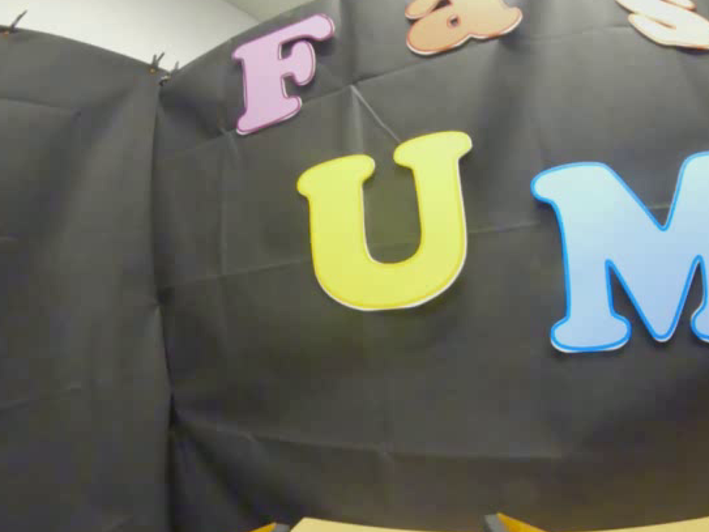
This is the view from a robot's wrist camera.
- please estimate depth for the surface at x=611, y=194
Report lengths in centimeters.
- 58.9 centimeters
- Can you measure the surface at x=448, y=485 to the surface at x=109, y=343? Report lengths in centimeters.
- 91.8 centimeters
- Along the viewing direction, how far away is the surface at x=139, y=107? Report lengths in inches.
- 50.0 inches
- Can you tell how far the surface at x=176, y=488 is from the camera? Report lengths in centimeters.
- 95.3 centimeters
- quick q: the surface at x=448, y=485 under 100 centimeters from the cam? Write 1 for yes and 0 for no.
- 1
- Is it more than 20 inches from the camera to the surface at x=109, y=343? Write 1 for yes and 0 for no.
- 1
